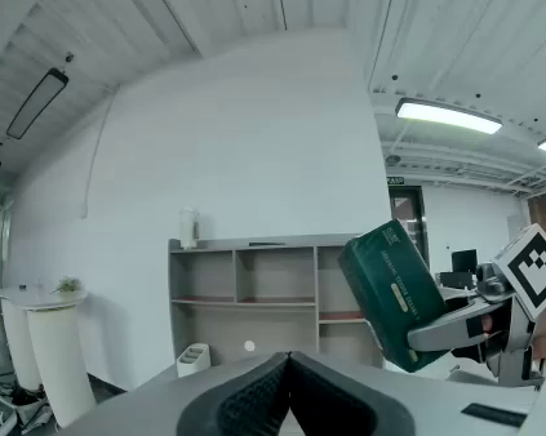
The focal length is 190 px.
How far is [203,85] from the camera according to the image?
1.231 metres

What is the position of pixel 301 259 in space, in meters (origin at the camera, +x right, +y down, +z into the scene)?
(0.121, 0.177, 0.809)

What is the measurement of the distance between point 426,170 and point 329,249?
390.7 centimetres

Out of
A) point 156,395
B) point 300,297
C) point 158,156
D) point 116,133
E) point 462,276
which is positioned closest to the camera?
point 156,395

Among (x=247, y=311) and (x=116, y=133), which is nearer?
(x=247, y=311)

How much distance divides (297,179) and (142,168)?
0.967m

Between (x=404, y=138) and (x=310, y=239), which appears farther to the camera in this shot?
(x=404, y=138)

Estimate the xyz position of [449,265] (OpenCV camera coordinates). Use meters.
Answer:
(3.380, 0.737, 2.848)

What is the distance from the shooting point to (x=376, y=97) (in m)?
1.977

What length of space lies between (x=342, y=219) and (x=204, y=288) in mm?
709

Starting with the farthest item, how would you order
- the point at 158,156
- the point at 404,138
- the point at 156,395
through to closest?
the point at 404,138 → the point at 158,156 → the point at 156,395

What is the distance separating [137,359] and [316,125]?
64.18 inches

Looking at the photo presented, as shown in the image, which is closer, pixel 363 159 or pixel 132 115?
pixel 363 159

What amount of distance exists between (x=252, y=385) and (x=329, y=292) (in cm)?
75.0

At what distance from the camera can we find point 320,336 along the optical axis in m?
0.692

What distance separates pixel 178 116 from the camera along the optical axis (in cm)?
118.7

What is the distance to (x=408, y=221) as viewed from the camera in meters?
3.273

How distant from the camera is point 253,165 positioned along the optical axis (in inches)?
38.35

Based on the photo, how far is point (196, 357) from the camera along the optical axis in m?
0.678

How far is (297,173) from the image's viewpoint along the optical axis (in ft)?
3.025

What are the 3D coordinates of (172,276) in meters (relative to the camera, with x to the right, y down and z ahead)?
(-0.443, 0.241, 0.771)

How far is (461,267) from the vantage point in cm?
220.1

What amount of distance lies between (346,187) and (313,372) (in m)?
0.878
